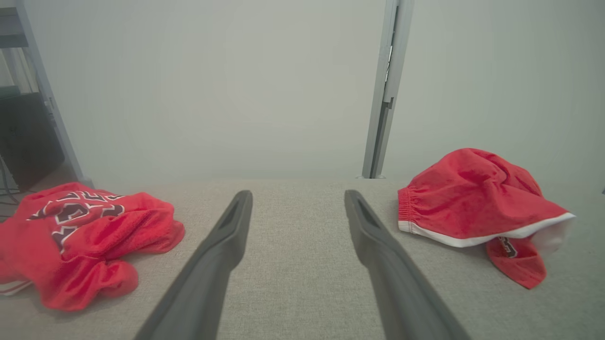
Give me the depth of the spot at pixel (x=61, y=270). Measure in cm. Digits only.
19.9

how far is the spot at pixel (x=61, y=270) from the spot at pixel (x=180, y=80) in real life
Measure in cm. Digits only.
59.0

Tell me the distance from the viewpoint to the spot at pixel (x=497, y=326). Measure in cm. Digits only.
20.1

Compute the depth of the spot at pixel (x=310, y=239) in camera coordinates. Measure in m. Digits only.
0.298

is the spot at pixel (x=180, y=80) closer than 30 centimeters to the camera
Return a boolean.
false

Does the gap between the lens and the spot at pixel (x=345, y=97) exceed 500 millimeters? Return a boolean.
true

